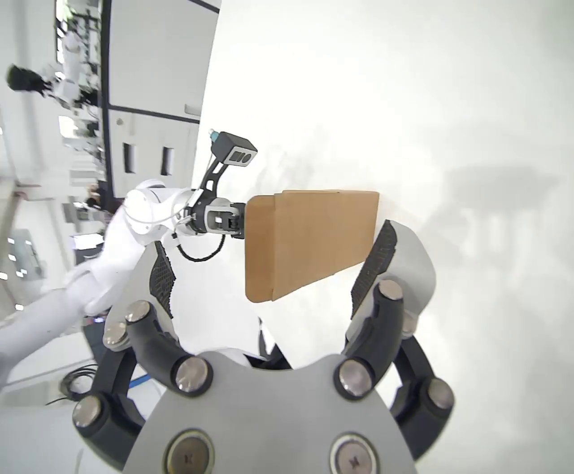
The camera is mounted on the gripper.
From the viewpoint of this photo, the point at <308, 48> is 29.6 cm away.
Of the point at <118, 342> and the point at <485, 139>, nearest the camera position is the point at <118, 342>.
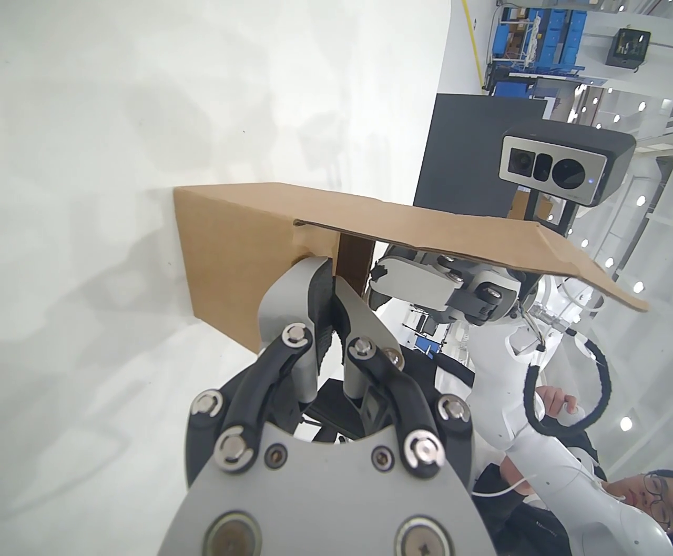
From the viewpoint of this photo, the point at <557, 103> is 512.0 cm away.
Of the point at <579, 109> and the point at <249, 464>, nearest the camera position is the point at <249, 464>.
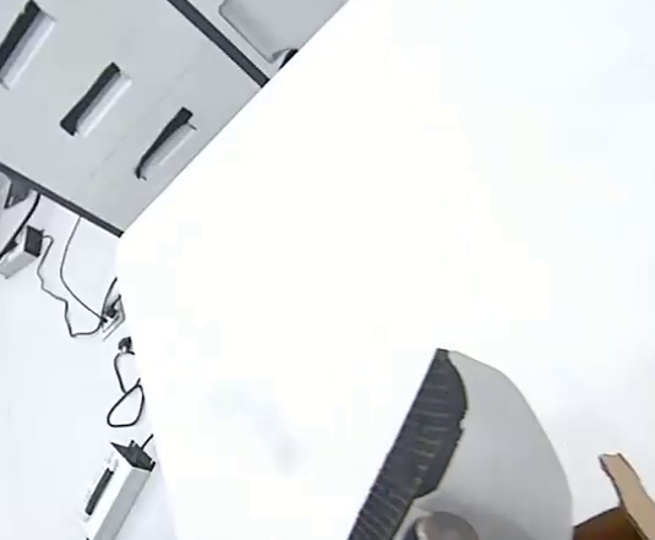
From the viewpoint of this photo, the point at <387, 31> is 57.1 cm away.
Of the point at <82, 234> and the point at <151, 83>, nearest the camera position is the point at <151, 83>.
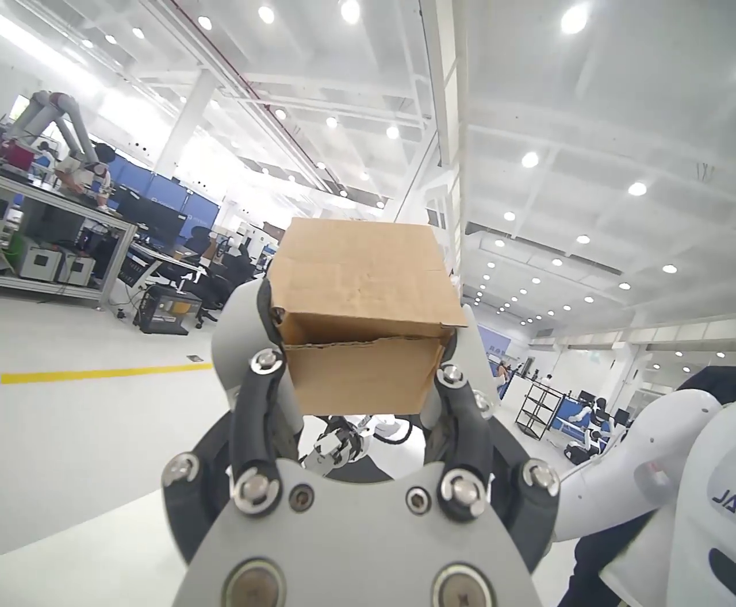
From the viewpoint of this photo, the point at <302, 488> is 6.1 cm away.
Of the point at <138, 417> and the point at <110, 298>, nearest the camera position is the point at <138, 417>.
